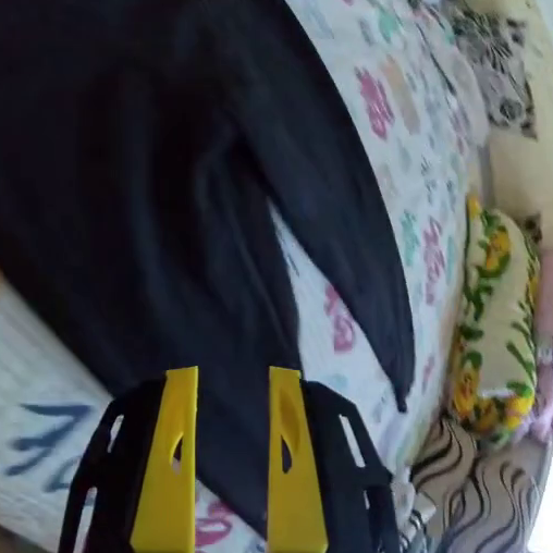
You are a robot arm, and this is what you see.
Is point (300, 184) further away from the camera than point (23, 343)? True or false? true
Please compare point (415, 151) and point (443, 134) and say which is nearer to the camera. point (415, 151)
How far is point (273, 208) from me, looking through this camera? 26.4 cm
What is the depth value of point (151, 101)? 16.9 cm
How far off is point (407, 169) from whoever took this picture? 53.4 cm
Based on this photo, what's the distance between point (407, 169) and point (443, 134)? 44.8 cm
